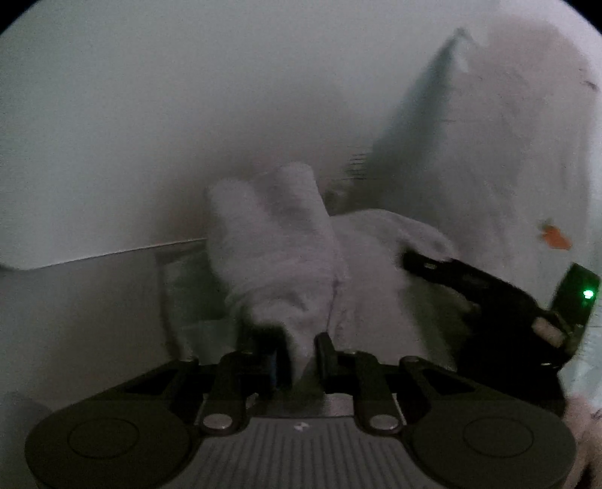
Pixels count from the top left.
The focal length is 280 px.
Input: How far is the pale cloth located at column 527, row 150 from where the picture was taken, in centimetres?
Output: About 23.7 centimetres.
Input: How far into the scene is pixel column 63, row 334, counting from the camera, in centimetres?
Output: About 13.4 centimetres from the camera.
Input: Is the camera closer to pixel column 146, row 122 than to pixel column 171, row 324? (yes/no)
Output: Yes
